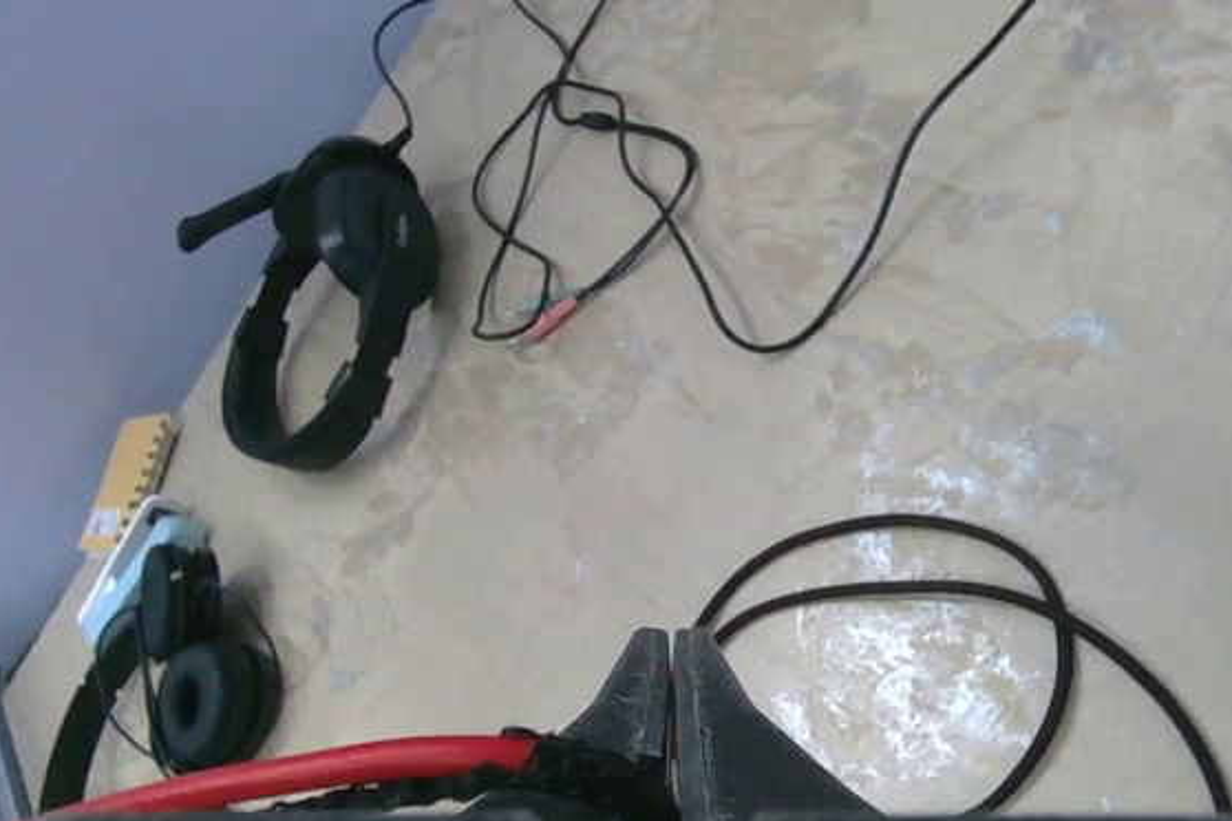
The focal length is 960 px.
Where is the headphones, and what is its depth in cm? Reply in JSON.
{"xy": [356, 226], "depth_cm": 51.0}
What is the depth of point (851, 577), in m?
0.351
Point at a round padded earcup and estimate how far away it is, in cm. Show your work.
Pixel: (213, 685)
Opposite edges: (152, 717), (275, 688)
Apparent size = √((275 - 152)² + (717 - 688)²) = 126 px
Physical size ≈ 6.9 cm
Depth = focal length × physical size / apparent size = 960 × 6.9 / 126 = 52.6 cm
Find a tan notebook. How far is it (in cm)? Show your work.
Pixel: (146, 431)
Opposite edges: (104, 553), (154, 416)
Apparent size = √((154 - 104)² + (553 - 416)²) = 146 px
Physical size ≈ 10.4 cm
Depth = focal length × physical size / apparent size = 960 × 10.4 / 146 = 68.4 cm
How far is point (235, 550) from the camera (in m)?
0.595
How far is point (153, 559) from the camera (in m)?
0.532
